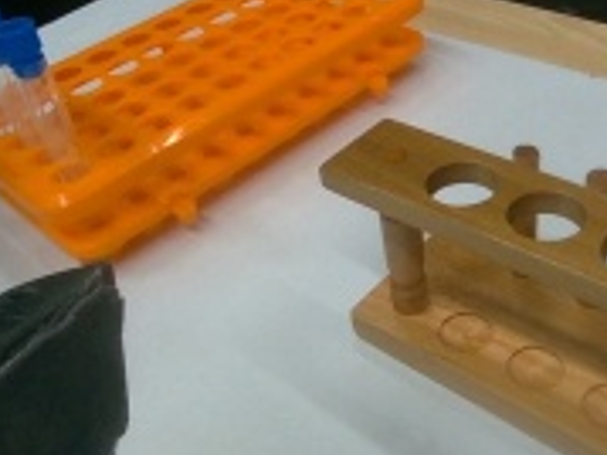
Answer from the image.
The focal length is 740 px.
- Of point x=96, y=35 and point x=523, y=307, which sits deeper in the scene? Answer in JSON.
- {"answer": "point x=96, y=35"}
- Of point x=384, y=381 and point x=249, y=52, which sits deeper in the scene? Answer in JSON.
- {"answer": "point x=249, y=52"}
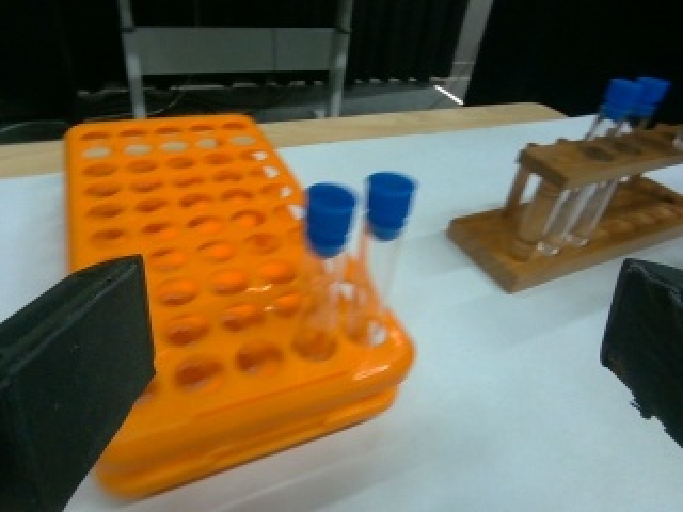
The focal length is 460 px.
- Of point x=99, y=120 and point x=519, y=272, which sits deeper in the scene? Answer in JSON.
- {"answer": "point x=99, y=120"}
- Of point x=472, y=417 and point x=314, y=237, which sits deeper in the scene? Answer in JSON.
- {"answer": "point x=472, y=417"}
